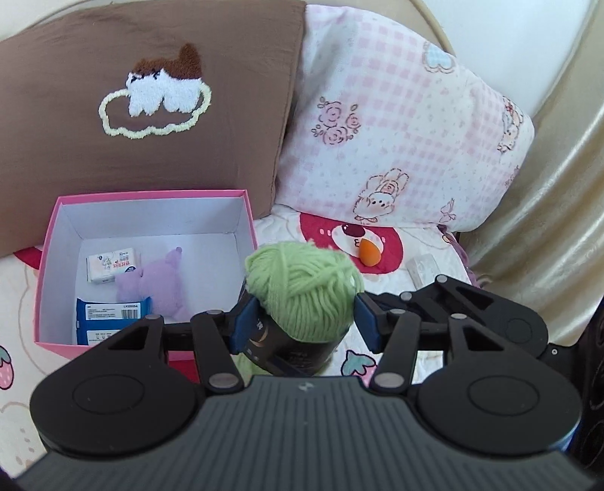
<question>How far off is the point at (317, 76) from whoever took this picture in inches?</question>
<answer>14.6 in</answer>
<question>nearer the camera? the point at (415, 37) or the point at (421, 107)</question>
<answer>the point at (415, 37)</answer>
<question>Camera-to-point at (378, 39) range in inches?</question>
<answer>12.5 in</answer>
<question>which one is more distant the point at (516, 115) or the point at (146, 229)</question>
<answer>the point at (516, 115)</answer>
<question>Camera distance of the point at (186, 208) in inches?</question>
<answer>14.8 in</answer>
